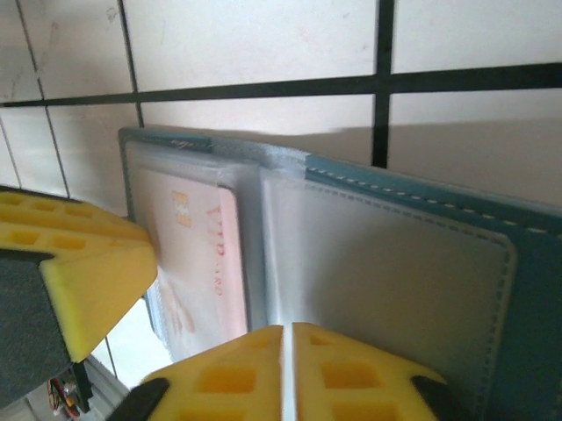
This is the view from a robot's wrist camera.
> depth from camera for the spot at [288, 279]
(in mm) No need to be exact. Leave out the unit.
97
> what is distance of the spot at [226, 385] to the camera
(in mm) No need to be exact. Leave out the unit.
72
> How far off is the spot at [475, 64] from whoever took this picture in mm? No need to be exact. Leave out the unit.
62
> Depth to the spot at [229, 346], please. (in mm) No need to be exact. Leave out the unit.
76
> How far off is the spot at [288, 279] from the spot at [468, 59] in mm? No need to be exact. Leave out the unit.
66
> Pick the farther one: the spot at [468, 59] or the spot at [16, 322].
spot at [16, 322]
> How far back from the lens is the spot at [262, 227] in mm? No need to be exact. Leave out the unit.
99
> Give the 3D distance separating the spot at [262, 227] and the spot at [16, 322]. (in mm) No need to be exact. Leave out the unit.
73
